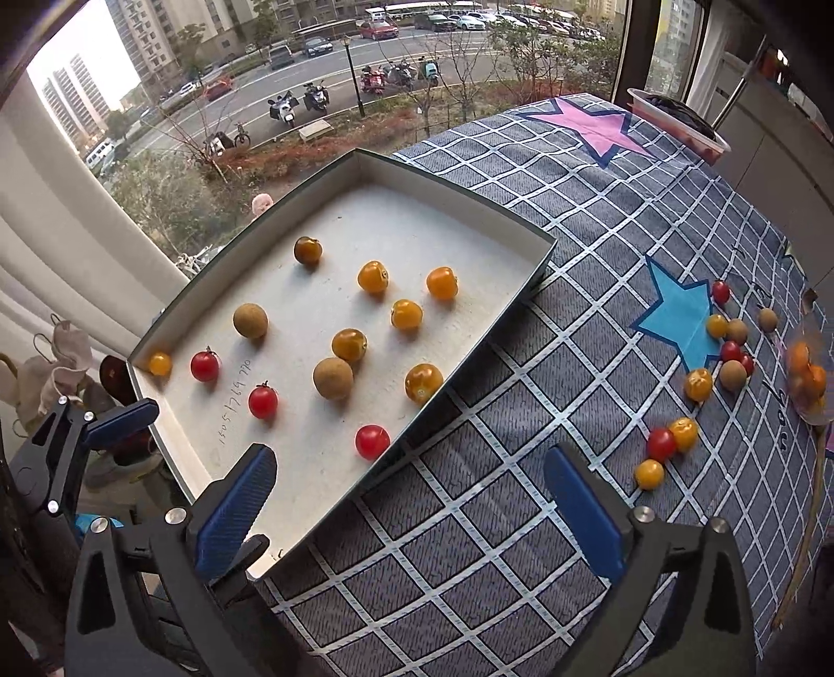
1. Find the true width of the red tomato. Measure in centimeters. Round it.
2 cm
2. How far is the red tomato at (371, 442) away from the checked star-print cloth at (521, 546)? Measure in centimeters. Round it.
11 cm
